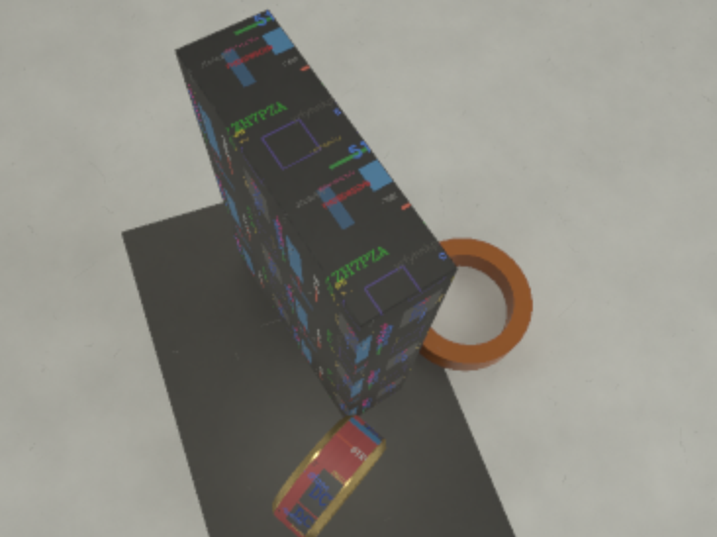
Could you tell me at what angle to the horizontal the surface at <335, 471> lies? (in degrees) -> 2
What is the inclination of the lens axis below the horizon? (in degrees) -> 67
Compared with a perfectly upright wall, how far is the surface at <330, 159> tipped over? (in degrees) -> 90
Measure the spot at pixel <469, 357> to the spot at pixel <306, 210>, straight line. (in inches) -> 9.9
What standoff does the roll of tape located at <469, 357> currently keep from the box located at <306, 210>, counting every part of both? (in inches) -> 1.0
